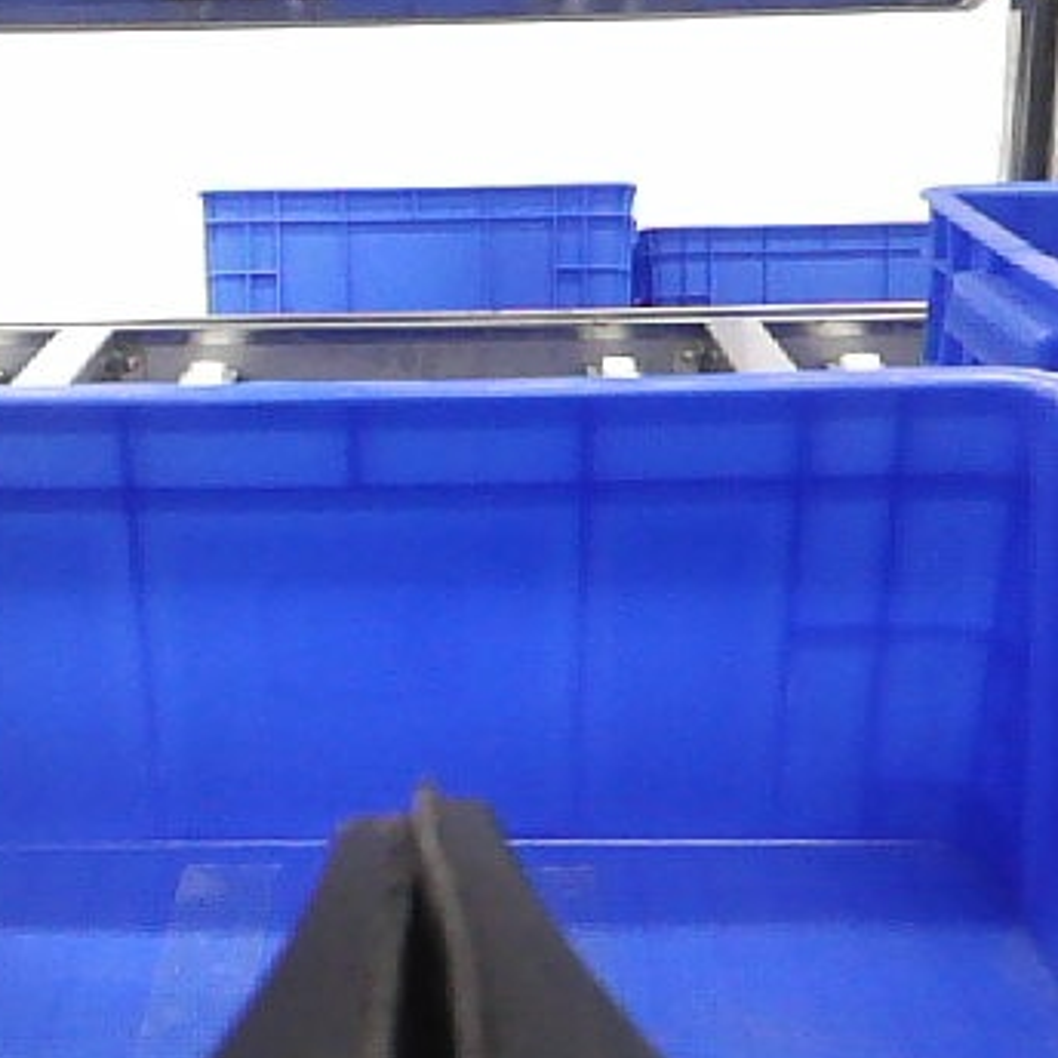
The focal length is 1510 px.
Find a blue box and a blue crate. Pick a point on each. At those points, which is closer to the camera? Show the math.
Blue box: pixel (687, 266), depth ≈ 185.9 cm
Blue crate: pixel (481, 244), depth ≈ 151.7 cm
Depths: 151.7 < 185.9
Closer to the camera: blue crate
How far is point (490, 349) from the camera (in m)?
1.145
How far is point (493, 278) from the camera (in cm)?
152.3
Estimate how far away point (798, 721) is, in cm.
48.6
